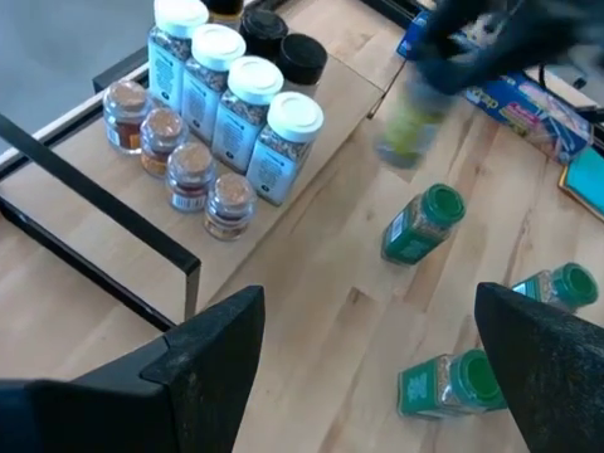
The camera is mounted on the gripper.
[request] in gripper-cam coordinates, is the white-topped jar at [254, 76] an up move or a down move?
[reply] Up.
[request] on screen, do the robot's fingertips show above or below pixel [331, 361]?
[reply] Above.
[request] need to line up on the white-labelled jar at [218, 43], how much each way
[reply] Left: 10.4 cm; up: 8.6 cm.
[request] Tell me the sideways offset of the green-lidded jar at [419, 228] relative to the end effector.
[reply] Right: 8.1 cm.
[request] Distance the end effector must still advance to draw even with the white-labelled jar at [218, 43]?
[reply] 27.8 cm.
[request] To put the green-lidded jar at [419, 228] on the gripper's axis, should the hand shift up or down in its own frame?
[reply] Down.
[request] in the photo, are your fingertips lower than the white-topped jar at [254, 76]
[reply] Yes.
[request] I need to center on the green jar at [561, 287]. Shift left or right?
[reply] Right.
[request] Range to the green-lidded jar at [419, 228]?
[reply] 41.5 cm.
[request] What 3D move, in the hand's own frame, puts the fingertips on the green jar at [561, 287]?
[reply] Right: 22.6 cm; down: 14.0 cm; forward: 27.1 cm.
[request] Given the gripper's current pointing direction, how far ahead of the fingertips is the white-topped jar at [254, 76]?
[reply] 26.0 cm.
